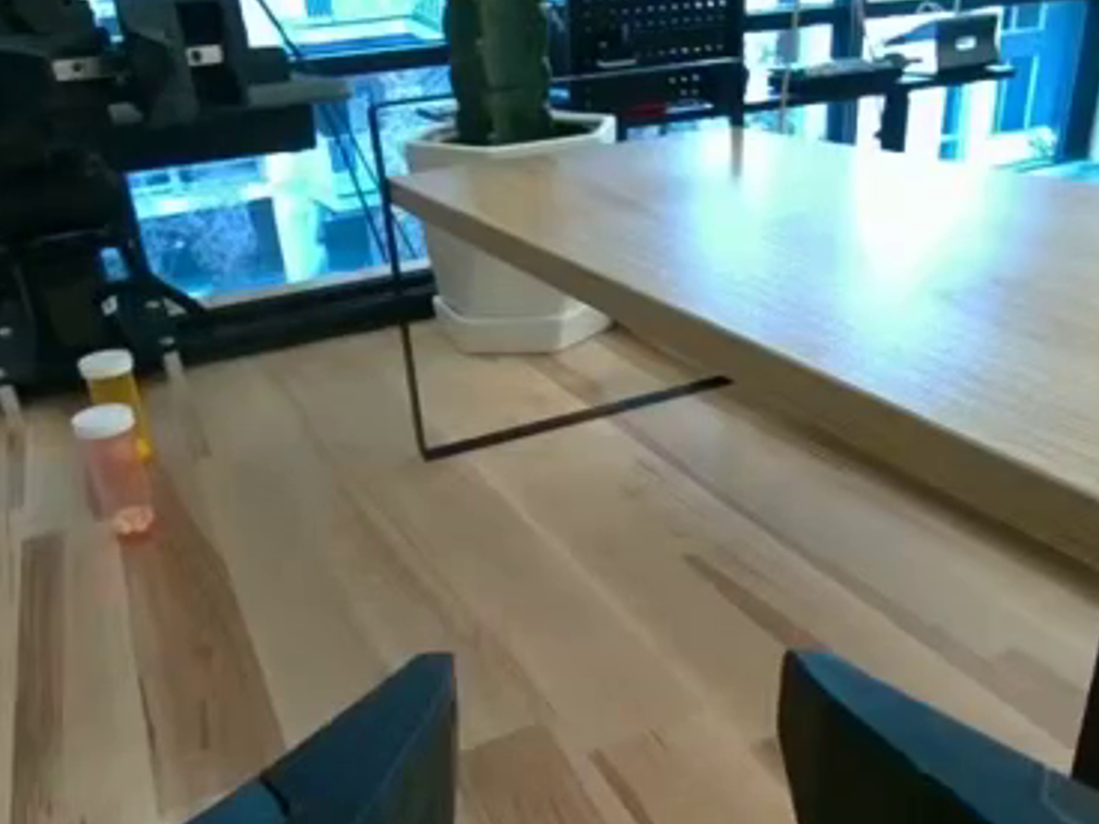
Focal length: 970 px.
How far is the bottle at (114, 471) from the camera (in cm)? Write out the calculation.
Physical size: about 6.4 cm
Edge pixels: (99, 408), (131, 535)
Apparent size = sqrt((131 - 99)^2 + (535 - 408)^2) = 131 px
Depth = focal length * physical size / apparent size = 970 * 6.4 / 131 = 47.4 cm
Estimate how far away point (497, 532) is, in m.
0.453
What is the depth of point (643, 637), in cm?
37.3
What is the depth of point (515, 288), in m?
0.643
